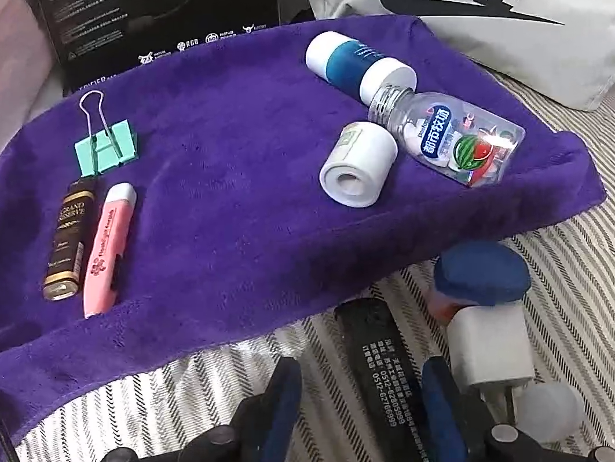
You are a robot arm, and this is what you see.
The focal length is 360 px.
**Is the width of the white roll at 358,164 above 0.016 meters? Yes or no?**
yes

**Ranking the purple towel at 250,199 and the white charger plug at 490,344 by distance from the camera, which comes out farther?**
the purple towel

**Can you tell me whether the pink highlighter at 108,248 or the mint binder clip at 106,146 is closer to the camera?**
the pink highlighter

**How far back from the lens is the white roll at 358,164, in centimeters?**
approx. 14.6 centimeters

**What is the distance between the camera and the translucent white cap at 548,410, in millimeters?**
approx. 110 millimeters

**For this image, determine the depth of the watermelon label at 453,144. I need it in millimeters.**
approx. 163 millimeters

